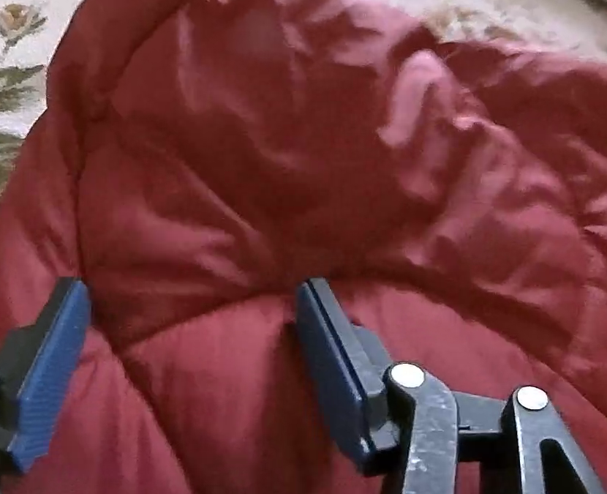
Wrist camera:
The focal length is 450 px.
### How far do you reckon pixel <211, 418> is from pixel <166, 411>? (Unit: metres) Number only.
0.012

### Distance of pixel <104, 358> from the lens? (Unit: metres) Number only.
0.106

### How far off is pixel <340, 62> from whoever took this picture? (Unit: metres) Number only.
0.136

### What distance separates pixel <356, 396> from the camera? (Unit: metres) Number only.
0.080

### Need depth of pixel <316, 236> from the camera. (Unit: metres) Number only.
0.129

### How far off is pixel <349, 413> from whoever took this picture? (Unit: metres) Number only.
0.081

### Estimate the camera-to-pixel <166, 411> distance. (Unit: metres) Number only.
0.102

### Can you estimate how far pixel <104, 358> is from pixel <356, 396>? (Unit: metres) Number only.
0.065

